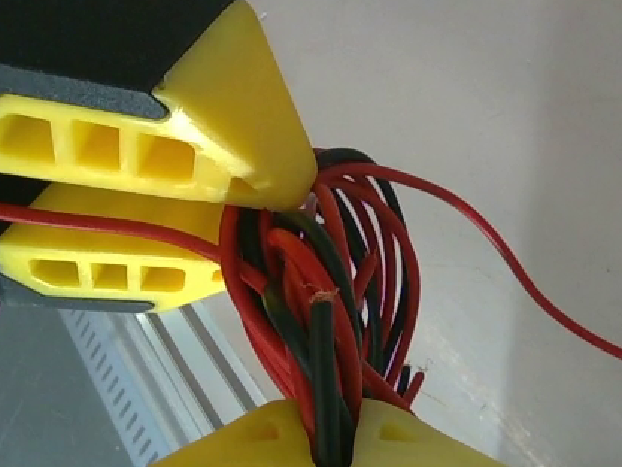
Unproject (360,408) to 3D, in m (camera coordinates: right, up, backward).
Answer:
(0.007, -0.026, -0.089)

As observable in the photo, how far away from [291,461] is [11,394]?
54.0cm

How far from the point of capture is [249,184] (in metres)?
0.108

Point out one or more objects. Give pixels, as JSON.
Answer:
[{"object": "cables", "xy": [349, 261]}]

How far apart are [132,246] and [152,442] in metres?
0.311

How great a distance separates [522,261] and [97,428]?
341 mm

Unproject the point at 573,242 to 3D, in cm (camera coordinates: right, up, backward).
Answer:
(11.0, -0.4, -24.2)

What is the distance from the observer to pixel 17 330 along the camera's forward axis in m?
0.530

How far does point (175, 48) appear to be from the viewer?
98 millimetres

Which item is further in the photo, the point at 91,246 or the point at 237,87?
the point at 91,246

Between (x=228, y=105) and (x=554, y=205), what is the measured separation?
0.620 feet

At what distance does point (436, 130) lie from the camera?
0.285m

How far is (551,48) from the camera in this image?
252 millimetres

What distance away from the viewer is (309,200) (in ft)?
0.383

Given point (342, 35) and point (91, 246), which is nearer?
point (91, 246)

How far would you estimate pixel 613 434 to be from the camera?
22.8 centimetres

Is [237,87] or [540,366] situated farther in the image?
[540,366]

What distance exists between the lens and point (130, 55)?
9.4 cm
